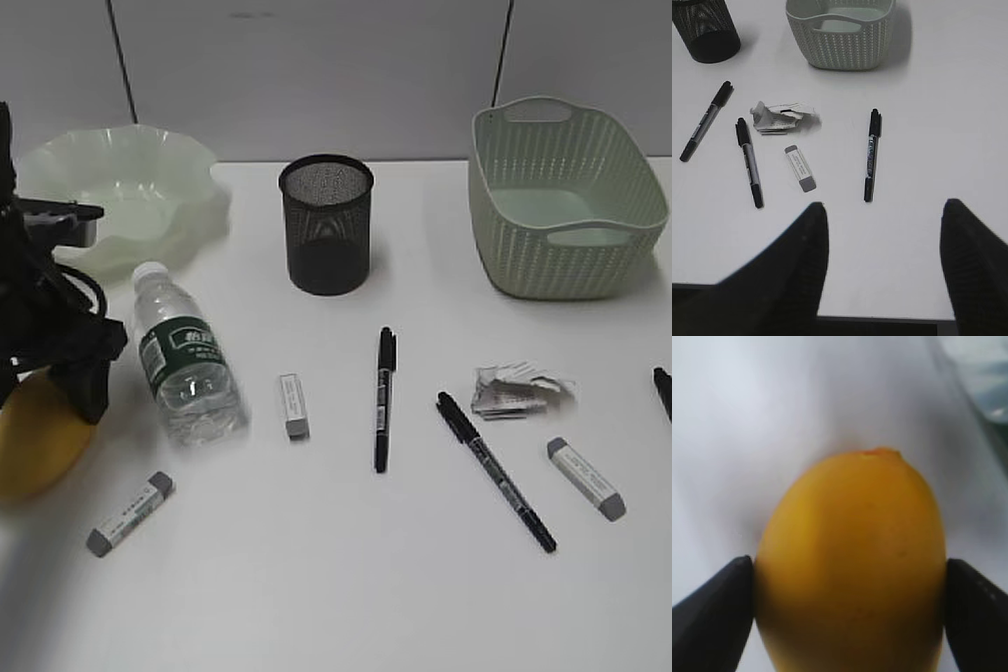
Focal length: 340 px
Operator: To get my fingers lined up with the waste paper at (780, 118), which way and how far do I move sideways in cm? Positive means left.
Robot: +13.1
Operator: How far forward, along the gripper's axis, is the waste paper at (780, 118) from the tips of the jaws in cm?
Robot: 32.7
